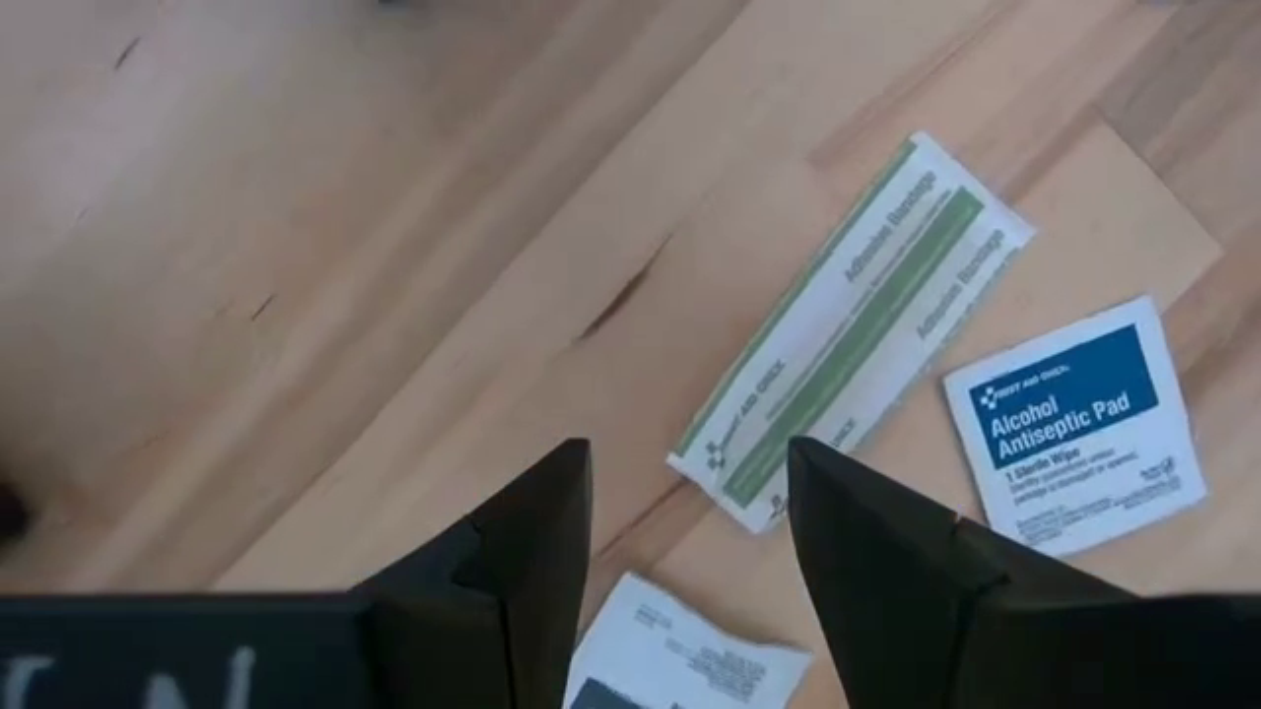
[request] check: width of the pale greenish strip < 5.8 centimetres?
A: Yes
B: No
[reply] A: Yes
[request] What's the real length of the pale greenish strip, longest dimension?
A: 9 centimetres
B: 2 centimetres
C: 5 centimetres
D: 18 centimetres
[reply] A: 9 centimetres
